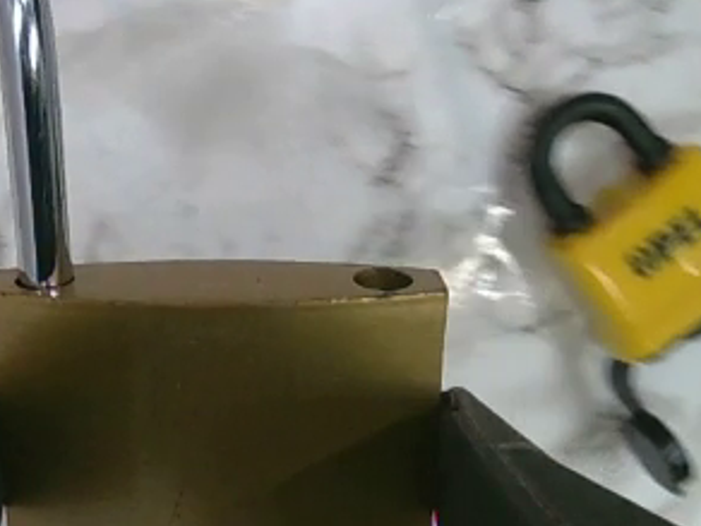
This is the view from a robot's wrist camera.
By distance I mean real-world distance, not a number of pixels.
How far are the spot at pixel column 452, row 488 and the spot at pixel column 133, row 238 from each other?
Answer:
About 0.122 metres.
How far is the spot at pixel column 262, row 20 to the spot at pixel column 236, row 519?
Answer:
About 0.132 metres.
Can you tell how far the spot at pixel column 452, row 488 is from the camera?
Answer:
About 0.129 metres.
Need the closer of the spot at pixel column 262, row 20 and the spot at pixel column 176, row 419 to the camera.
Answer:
The spot at pixel column 176, row 419.
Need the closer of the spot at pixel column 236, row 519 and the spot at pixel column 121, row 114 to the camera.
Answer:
The spot at pixel column 236, row 519.
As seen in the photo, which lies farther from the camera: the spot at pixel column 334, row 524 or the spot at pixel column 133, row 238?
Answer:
The spot at pixel column 133, row 238.
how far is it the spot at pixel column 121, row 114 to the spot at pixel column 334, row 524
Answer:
About 0.121 metres.
